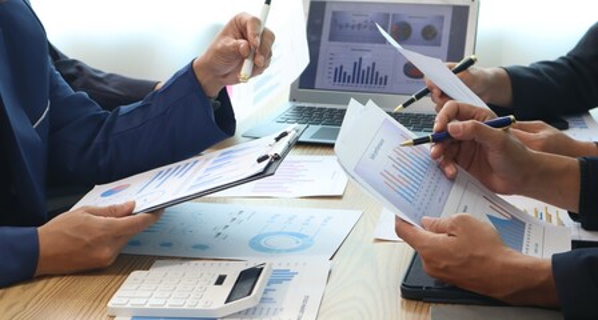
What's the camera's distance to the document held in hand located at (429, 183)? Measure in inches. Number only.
48.0
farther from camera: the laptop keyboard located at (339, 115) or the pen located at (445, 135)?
laptop keyboard
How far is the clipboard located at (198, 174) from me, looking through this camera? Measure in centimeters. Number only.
123.4
